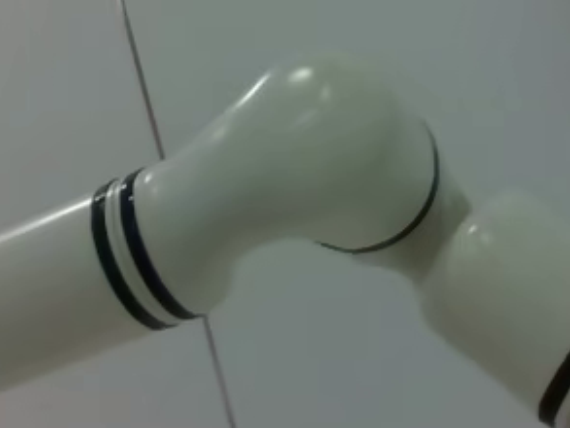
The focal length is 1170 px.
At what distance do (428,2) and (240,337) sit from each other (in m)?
0.32

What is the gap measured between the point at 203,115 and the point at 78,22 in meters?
0.12

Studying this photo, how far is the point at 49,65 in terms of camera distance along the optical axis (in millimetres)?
893

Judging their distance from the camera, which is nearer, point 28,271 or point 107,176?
point 28,271

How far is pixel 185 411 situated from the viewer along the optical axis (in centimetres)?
86.5

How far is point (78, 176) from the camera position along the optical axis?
2.898ft

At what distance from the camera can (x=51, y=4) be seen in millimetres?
900

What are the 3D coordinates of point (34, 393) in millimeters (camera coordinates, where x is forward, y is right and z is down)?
(847, -177, 128)

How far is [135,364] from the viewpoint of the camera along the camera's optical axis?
86.5 centimetres

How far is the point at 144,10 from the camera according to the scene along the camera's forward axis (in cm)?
91.4

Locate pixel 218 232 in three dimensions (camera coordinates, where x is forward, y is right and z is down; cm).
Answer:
(44.1, -2.5, 0.7)

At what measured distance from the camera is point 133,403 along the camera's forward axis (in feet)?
2.82

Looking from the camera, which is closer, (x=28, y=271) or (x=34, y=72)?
(x=28, y=271)

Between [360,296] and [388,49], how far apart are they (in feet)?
0.67

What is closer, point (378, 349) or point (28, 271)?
point (28, 271)

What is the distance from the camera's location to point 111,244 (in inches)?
17.63

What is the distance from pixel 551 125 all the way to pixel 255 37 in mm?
255

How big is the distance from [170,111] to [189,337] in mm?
173

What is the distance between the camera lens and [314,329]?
896 mm

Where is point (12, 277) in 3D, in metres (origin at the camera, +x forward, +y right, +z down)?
(0.453, -0.103, 0.024)

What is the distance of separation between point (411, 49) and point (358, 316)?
22.3 cm
